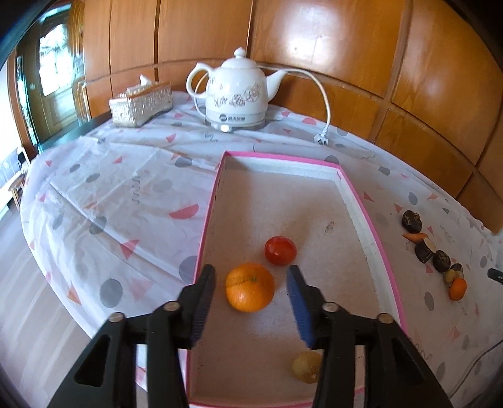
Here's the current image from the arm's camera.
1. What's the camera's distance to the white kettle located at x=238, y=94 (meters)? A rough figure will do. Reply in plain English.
The z-distance from the camera to the white kettle located at x=238, y=94 is 0.34 m.
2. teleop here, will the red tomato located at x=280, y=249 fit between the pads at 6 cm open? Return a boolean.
true
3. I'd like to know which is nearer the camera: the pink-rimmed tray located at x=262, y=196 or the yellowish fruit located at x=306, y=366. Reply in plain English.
Of the pink-rimmed tray located at x=262, y=196 and the yellowish fruit located at x=306, y=366, nearest the camera position is the yellowish fruit.
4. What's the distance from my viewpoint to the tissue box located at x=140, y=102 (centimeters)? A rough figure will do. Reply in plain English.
The camera is separated from the tissue box located at x=140, y=102 by 38 cm.
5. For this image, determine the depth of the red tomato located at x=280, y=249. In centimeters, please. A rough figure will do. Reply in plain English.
From the lens, the red tomato located at x=280, y=249 is about 18 cm away.
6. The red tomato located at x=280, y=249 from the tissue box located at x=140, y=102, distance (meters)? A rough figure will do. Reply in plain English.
Straight-line distance, the red tomato located at x=280, y=249 to the tissue box located at x=140, y=102: 0.51 m.
